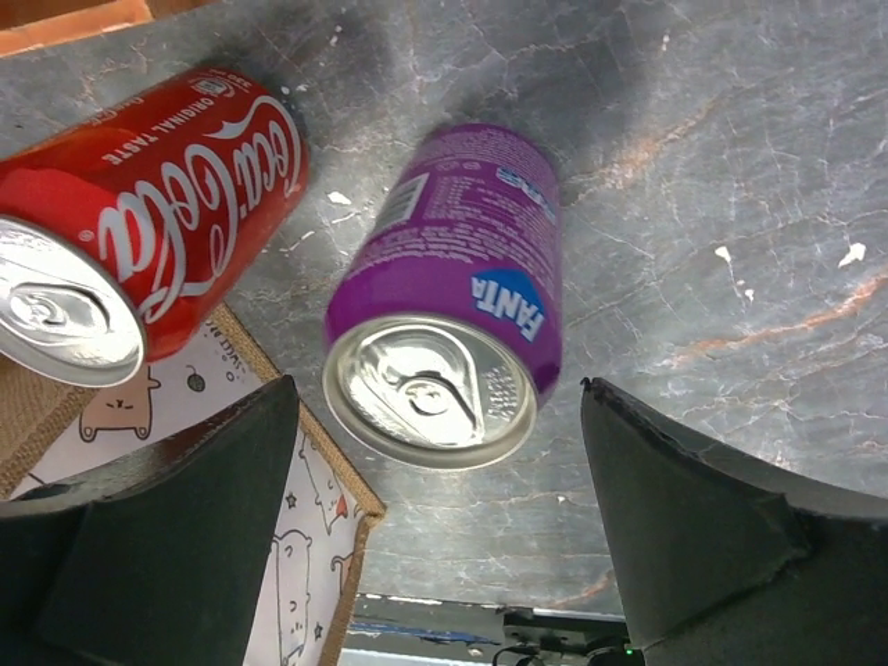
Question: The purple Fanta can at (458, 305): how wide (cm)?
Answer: 5.9 cm

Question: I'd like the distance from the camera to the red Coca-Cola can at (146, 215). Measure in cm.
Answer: 13.5 cm

